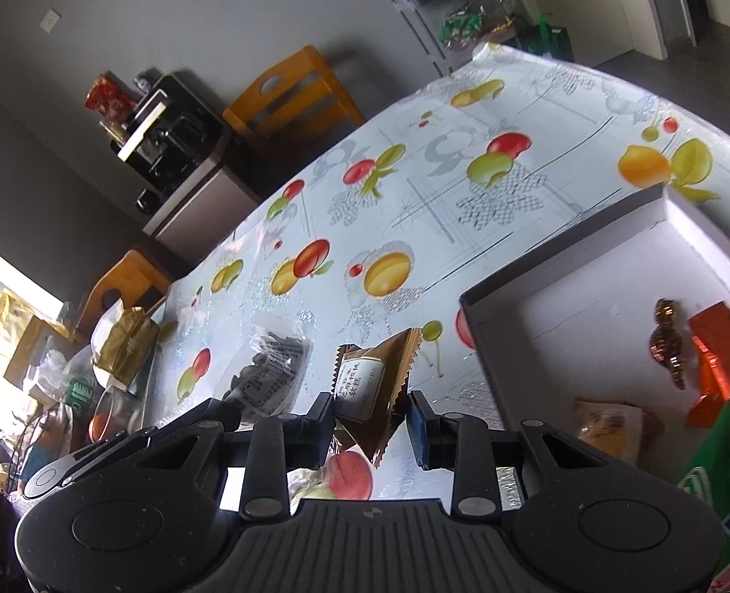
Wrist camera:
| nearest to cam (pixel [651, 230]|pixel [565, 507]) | pixel [565, 507] |
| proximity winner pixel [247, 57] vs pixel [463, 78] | pixel [463, 78] |
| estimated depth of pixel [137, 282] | 73.8 centimetres |
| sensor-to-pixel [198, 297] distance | 62.6 centimetres |
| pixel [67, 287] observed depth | 97.5 centimetres |
